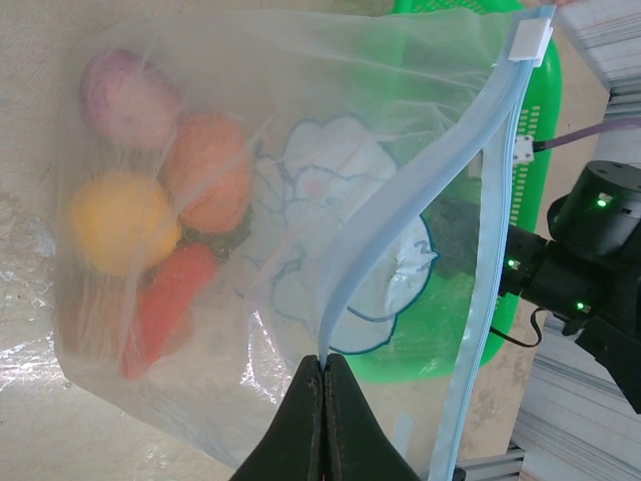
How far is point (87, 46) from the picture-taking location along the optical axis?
0.886 ft

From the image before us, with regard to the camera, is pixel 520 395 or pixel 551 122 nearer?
pixel 551 122

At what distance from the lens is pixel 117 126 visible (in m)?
0.284

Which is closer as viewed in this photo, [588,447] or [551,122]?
[551,122]

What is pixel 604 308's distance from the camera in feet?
0.970

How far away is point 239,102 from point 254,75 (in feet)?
0.089

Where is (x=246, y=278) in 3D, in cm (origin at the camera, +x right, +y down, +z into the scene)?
(-5.7, 3.3, 31.8)

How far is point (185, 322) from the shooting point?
306 mm

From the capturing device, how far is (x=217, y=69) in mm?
317

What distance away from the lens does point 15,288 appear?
268mm

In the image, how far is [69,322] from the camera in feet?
0.951

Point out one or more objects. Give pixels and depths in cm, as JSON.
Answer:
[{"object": "orange toy carrot", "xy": [165, 306], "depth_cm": 29.4}, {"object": "yellow toy fruit", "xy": [120, 220], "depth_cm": 28.9}]

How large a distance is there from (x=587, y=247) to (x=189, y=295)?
30.1 centimetres

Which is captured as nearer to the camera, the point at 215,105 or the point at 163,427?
the point at 215,105

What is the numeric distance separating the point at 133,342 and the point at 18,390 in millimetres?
82

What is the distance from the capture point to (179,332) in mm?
304

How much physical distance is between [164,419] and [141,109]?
0.849ft

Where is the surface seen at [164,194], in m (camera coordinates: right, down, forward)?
(-0.114, -0.032, 0.293)
